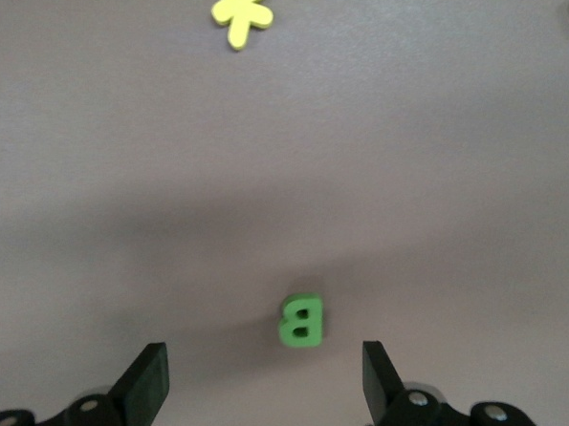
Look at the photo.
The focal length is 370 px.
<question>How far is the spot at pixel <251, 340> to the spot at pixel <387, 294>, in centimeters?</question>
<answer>8.7 centimeters</answer>
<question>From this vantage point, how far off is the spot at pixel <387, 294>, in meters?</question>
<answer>0.222 meters</answer>
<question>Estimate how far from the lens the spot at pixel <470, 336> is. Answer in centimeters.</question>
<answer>23.3 centimeters</answer>
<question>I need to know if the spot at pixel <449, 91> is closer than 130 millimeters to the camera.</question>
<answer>no</answer>
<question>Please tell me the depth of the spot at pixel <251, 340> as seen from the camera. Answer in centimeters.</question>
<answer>22.3 centimeters</answer>
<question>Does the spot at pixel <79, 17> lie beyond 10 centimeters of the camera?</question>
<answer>yes</answer>
